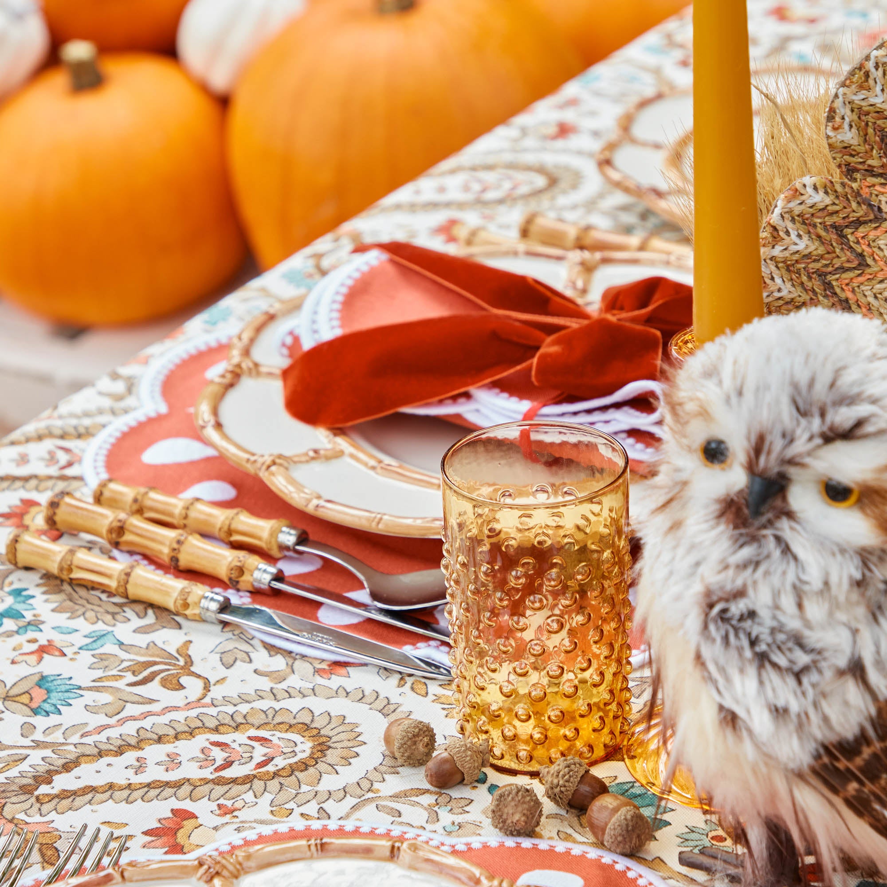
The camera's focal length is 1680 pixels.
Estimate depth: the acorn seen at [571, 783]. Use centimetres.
approx. 63.7 cm

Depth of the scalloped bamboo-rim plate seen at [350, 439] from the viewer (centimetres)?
approx. 81.9 cm

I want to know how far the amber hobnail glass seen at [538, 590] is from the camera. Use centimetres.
approx. 63.5 cm

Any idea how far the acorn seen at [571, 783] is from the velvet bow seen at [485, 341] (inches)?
approx. 10.1 in

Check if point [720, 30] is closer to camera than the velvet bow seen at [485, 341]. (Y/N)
Y

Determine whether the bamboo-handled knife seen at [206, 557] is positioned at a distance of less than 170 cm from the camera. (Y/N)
Y

